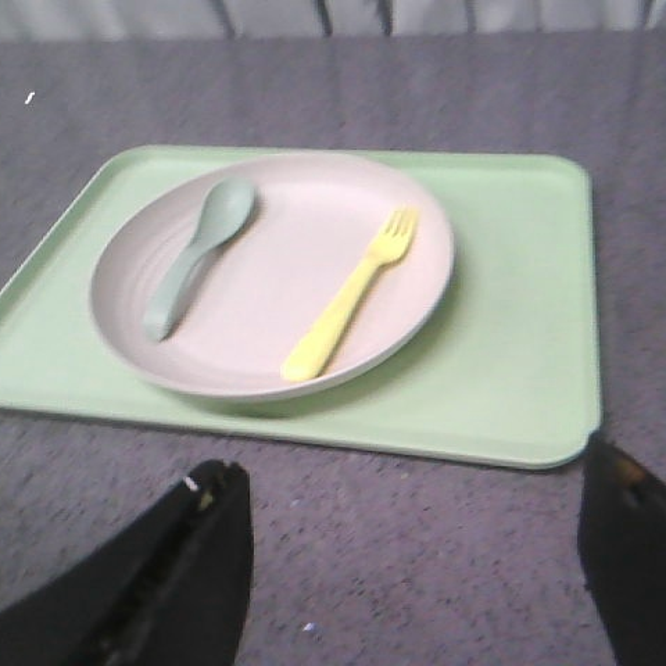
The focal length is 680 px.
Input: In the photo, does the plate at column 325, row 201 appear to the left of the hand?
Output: Yes.
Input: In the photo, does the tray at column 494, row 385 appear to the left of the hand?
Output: No.
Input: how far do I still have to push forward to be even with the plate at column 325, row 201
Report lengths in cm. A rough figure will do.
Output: 40 cm.
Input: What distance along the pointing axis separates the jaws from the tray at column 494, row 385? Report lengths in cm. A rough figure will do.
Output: 24 cm.
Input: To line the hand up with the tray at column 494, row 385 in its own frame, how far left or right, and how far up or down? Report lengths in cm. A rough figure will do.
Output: Right: 5 cm; down: 9 cm.
